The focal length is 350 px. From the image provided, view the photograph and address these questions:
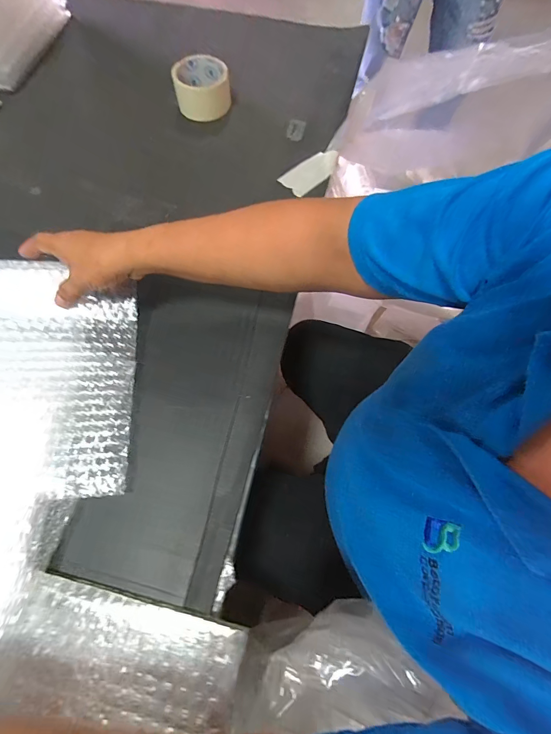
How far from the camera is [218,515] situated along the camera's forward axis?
13.85 inches

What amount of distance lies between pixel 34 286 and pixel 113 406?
0.159 metres

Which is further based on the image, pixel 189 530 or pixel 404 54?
pixel 404 54

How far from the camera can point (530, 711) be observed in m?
0.130

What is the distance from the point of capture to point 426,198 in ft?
0.862

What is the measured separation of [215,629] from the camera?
306 mm

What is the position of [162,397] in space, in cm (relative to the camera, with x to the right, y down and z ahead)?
(-12.4, 3.4, 38.6)

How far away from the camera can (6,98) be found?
588mm

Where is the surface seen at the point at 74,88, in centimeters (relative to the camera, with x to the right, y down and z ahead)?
(-37.1, -51.5, 64.4)

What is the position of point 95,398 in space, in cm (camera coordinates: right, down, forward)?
(-19.1, 3.3, 37.0)

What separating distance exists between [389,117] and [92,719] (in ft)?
3.480

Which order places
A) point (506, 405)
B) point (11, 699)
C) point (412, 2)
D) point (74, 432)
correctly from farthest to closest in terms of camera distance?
point (412, 2), point (74, 432), point (11, 699), point (506, 405)

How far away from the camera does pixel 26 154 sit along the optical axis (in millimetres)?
524

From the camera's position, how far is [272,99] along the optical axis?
23.11 inches

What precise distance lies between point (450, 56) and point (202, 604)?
40.02 inches

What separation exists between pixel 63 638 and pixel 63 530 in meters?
0.084

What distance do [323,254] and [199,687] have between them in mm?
375

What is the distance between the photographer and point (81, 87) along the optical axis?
0.647 m

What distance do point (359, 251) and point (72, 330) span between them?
1.033ft

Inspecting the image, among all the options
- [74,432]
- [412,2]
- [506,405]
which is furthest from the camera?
[412,2]

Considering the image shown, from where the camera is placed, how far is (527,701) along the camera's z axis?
13.2 cm

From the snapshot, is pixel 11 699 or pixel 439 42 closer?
pixel 11 699

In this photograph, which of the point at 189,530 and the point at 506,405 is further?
the point at 189,530
